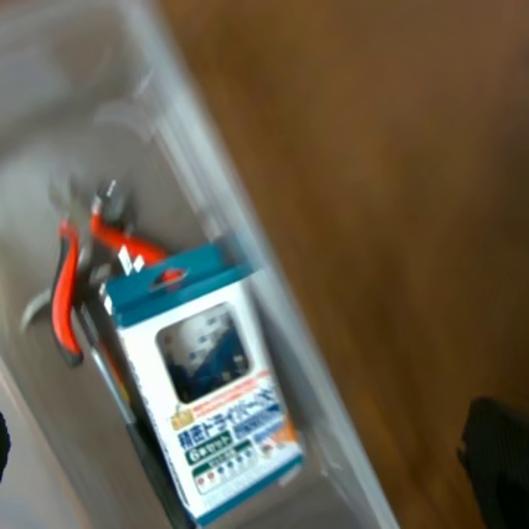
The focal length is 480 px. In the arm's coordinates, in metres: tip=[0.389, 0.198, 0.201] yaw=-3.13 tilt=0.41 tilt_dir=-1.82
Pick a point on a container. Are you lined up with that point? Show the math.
Container: pixel (37, 96)
Going straight down, the gripper lands at: (197, 314)
Gap right in the image ≈ -0.097 m
Gap up in the image ≈ 0.130 m
Image right, in the arm's axes = (cos(yaw), sin(yaw)) = (cos(-3.13), sin(-3.13)) = (-1.000, -0.012)
Image up, in the arm's axes = (-sin(yaw), cos(yaw)) = (0.012, -1.000)
Move = gap right × image right + gap up × image up = -0.097 × (-1.000, -0.012) + 0.130 × (0.012, -1.000) = (0.099, -0.129) m
Goal = tip + move = (0.389, 0.198) + (0.099, -0.129) = (0.488, 0.069) m
Distance to move = √(0.099² + (-0.129)²) = 0.163 m
Lined up (within 0.02 m)? 0.163 ≥ 0.02, so no
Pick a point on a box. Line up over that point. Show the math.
Box: pixel (181, 307)
Going straight down, the gripper lands at: (197, 314)
Gap right in the image ≈ -0.009 m
Gap up in the image ≈ 0.003 m
Image right, in the arm's axes = (cos(yaw), sin(yaw)) = (cos(-3.13), sin(-3.13)) = (-1.000, -0.012)
Image up, in the arm's axes = (-sin(yaw), cos(yaw)) = (0.012, -1.000)
Move = gap right × image right + gap up × image up = -0.009 × (-1.000, -0.012) + 0.003 × (0.012, -1.000) = (0.009, -0.003) m
Goal = tip + move = (0.389, 0.198) + (0.009, -0.003) = (0.398, 0.195) m
Distance to move = √(0.009² + (-0.003)²) = 0.009 m
Lined up already (within 0.02 m)? 0.009 < 0.02, so yes
